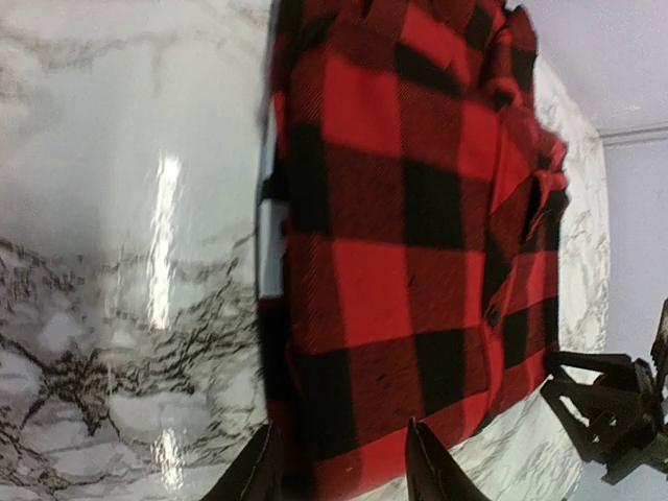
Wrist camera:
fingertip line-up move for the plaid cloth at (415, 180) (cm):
right by 3, then up by 6
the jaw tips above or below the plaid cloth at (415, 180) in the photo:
below
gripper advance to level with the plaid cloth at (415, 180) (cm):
9
